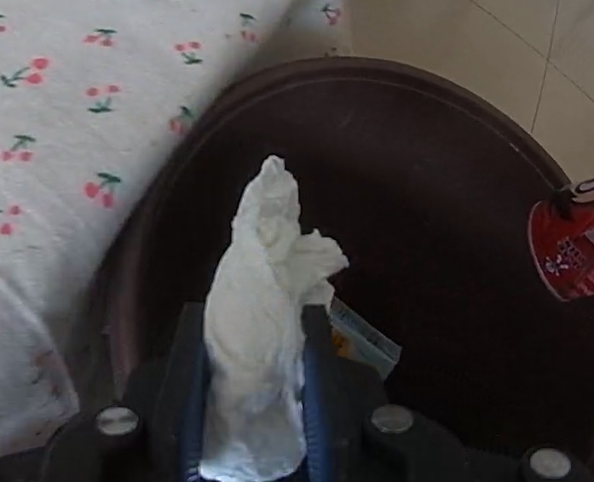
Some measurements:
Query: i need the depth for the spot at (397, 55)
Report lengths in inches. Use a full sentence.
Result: The camera is separated from the spot at (397, 55) by 28.4 in.
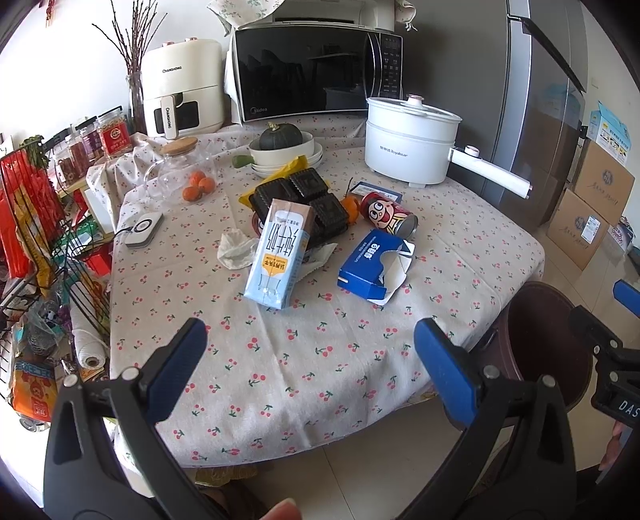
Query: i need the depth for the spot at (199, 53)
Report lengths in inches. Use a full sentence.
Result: The camera is separated from the spot at (199, 53) by 17.0 in.
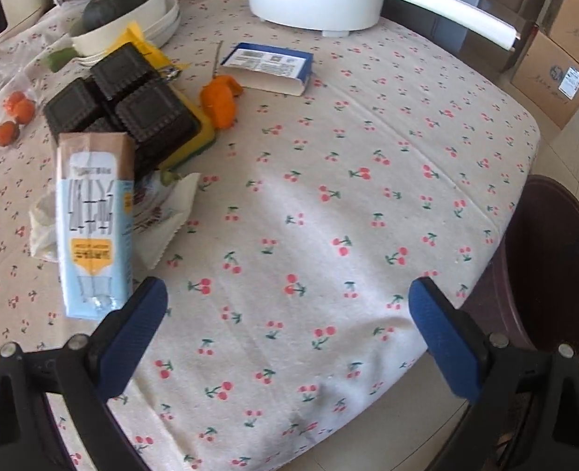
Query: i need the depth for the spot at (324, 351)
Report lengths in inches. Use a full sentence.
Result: The camera is separated from the spot at (324, 351) by 7.0 in.
